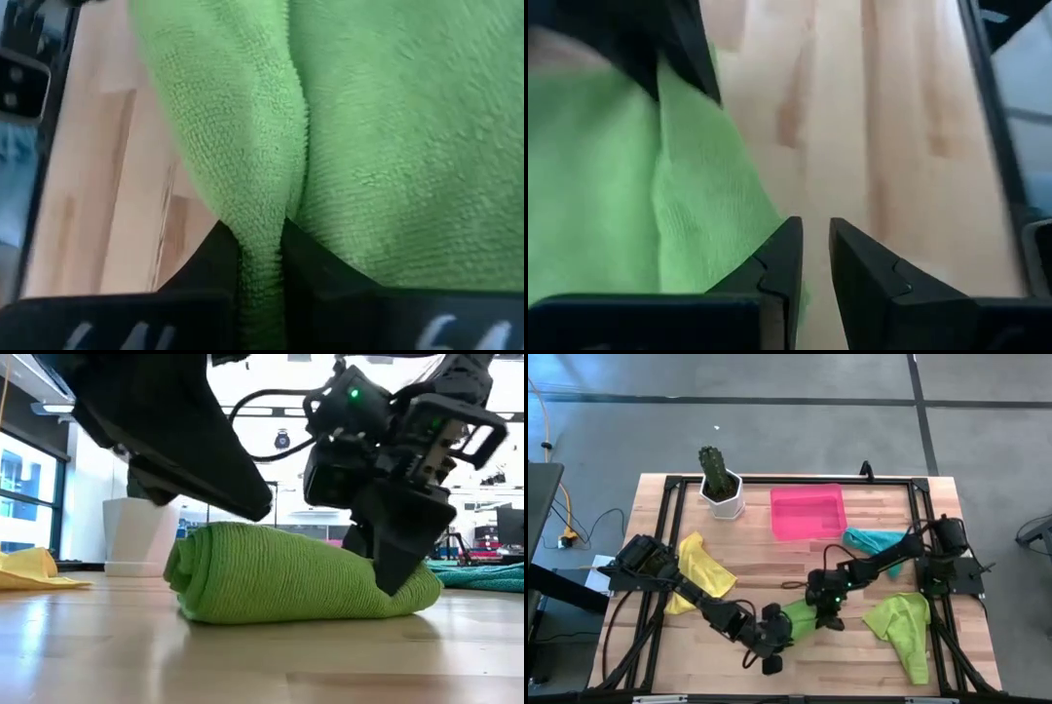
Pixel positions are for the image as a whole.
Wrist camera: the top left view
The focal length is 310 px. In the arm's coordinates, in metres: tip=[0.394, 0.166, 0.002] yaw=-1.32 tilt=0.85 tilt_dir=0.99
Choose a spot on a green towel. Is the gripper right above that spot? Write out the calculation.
Green towel: pixel (264, 233)
Going straight down, the gripper lands at: (263, 230)
Error right in the picture ≈ 0.012 m
Error up in the picture ≈ -0.002 m
Picture right, in the arm's axes = (cos(yaw), sin(yaw)) = (cos(-1.32), sin(-1.32)) = (0.248, -0.969)
Picture up, in the arm's axes = (-sin(yaw), cos(yaw)) = (0.969, 0.248)
Move = error right × picture right + error up × picture up = 0.012 × (0.248, -0.969) + (-0.002) × (0.969, 0.248) = (0.001, -0.012) m
Goal = tip + move = (0.394, 0.166) + (0.001, -0.012) = (0.395, 0.154) m
Length of the move = √(0.001² + (-0.012)²) = 0.012 m
Lined up (within 0.02 m)? 0.012 < 0.02, so yes
